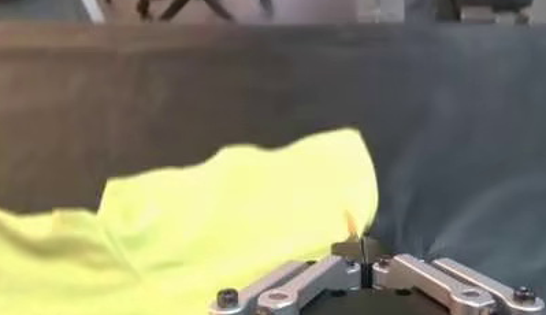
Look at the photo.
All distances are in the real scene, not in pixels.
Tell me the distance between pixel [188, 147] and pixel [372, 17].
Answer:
Around 78.8 cm.
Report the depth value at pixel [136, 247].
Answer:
Around 29.2 cm.
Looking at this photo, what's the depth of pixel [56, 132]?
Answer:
Around 41.8 cm.
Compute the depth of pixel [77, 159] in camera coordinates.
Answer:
Around 38.1 cm.
